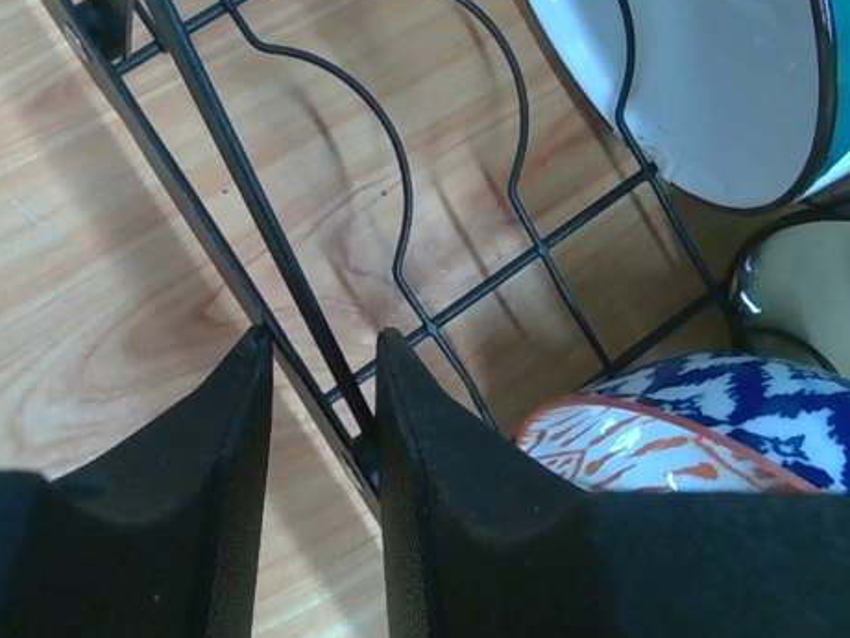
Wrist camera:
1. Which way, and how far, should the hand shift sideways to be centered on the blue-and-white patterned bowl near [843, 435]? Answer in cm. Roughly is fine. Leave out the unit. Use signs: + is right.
9
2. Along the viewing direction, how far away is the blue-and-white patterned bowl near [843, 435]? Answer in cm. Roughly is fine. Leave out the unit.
14
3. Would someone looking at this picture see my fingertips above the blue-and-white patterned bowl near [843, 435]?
yes
